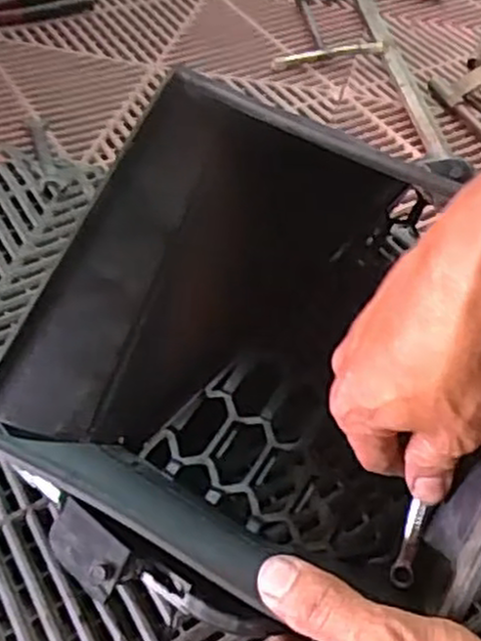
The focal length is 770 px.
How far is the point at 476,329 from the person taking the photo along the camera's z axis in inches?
11.64

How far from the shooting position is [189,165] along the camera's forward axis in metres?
0.435

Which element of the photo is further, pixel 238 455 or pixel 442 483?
pixel 238 455

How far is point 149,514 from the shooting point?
0.373 meters

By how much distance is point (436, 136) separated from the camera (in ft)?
2.289

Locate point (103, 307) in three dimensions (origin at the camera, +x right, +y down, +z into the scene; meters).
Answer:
(-0.069, -0.008, 0.411)

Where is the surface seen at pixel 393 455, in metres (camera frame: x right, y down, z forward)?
(0.077, 0.067, 0.384)

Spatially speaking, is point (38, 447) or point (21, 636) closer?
point (38, 447)

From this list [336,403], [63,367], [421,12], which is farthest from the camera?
[421,12]

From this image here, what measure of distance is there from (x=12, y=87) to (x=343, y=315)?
0.439 m

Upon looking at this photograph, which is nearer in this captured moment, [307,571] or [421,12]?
[307,571]

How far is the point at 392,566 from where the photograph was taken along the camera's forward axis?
1.323 feet

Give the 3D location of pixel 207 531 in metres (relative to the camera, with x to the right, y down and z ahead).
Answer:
(-0.014, 0.098, 0.375)

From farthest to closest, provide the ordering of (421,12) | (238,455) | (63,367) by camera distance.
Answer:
1. (421,12)
2. (238,455)
3. (63,367)

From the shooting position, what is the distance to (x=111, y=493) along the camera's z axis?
14.81 inches

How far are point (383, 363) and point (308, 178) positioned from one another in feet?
0.730

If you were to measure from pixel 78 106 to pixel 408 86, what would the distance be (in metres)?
0.331

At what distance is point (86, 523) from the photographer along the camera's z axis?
39.0cm

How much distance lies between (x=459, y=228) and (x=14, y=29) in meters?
0.766

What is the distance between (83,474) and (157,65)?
58.4 cm

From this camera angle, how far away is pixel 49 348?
1.339 feet

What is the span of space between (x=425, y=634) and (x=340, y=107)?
0.582 meters

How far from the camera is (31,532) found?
0.470 meters
